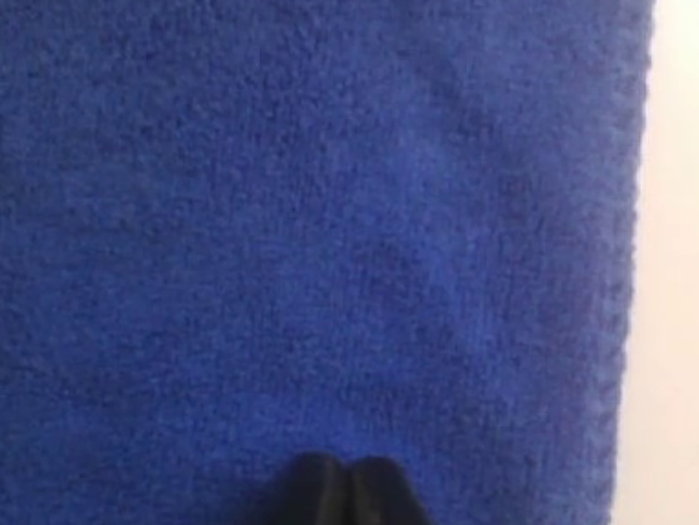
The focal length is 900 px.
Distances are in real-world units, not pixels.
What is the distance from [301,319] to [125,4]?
4.7 cm

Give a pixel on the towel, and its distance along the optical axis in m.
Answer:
(127,161), 0.118 m

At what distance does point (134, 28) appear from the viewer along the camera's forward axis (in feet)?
0.387

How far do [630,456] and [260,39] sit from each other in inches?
2.97

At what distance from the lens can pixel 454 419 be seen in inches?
4.67

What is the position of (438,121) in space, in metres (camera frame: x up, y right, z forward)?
(0.019, 0.012, 0.121)

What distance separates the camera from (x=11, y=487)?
0.114 meters

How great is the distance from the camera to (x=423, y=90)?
12.1 centimetres

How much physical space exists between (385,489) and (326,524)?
1.1 cm

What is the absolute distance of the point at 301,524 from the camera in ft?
0.311

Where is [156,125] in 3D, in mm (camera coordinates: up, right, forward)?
(18, -25, 118)

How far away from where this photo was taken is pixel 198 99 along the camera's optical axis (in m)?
0.119

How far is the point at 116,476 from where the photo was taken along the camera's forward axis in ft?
0.378

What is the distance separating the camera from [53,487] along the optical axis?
0.375 feet
